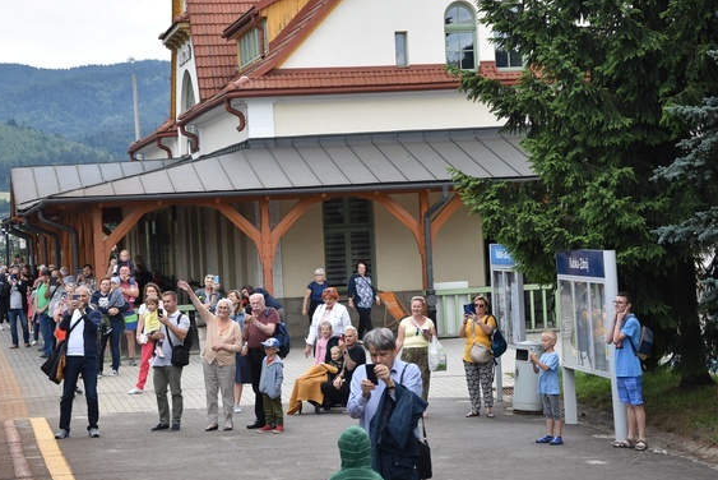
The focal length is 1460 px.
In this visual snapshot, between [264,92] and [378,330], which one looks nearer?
[378,330]

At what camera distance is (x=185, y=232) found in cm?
4465

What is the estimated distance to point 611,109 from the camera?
54.9 ft

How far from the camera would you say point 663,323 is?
16.9 metres

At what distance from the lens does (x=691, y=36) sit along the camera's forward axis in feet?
52.9

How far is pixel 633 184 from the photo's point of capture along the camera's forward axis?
16.8 metres

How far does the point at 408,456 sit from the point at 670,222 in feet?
27.7

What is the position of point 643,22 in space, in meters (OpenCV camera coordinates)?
(3.32, -2.54, 16.94)

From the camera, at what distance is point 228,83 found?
3659cm

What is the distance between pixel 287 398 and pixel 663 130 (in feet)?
23.5

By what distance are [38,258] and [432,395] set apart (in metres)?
40.4

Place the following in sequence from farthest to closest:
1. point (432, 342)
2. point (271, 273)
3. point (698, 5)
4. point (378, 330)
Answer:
1. point (271, 273)
2. point (432, 342)
3. point (698, 5)
4. point (378, 330)

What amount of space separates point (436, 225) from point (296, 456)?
51.9 ft

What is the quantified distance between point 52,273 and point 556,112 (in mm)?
16448

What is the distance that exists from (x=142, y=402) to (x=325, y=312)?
330 centimetres

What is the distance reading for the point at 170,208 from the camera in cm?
4448

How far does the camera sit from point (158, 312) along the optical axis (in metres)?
17.6

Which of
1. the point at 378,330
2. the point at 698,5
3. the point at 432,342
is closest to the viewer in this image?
the point at 378,330

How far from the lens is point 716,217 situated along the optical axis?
43.7 ft

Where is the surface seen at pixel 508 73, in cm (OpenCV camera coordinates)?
(344, -384, 3351)

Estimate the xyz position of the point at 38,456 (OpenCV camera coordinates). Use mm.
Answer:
(-3485, 2354, 15931)

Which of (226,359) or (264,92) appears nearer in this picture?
(226,359)
